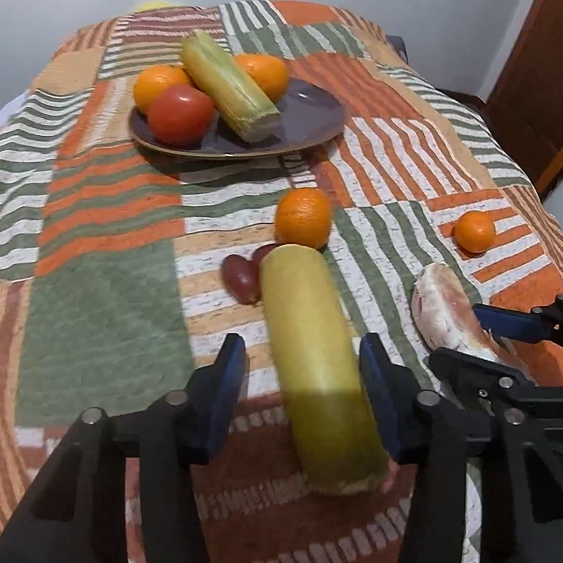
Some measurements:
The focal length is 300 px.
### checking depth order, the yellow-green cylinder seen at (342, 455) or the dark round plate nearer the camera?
the yellow-green cylinder

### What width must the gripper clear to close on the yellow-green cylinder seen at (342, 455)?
1.3 inches

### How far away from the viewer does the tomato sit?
6.8 inches

